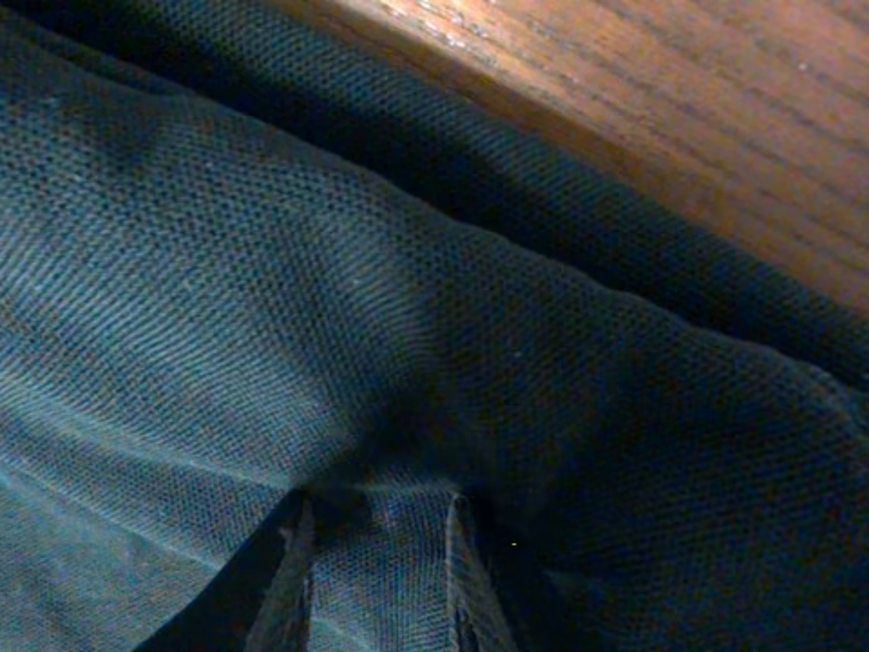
For the TCP to aim directly at the black fabric @ (152,308), the required in-plane correction is 0.031 meters left and 0.040 meters up.
